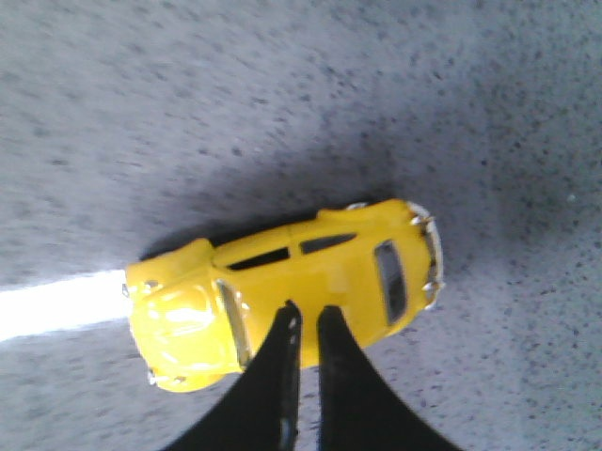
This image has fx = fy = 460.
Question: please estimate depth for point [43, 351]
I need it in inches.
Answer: The depth is 6.5 in.

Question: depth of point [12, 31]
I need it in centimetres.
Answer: I'd say 15.0 cm.

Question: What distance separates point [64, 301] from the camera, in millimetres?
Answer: It's 163 mm away.

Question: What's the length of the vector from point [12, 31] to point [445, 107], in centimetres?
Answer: ~14.9 cm

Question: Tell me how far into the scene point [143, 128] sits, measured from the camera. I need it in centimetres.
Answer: It's roughly 15.9 cm from the lens.

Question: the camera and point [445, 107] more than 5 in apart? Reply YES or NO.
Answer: YES

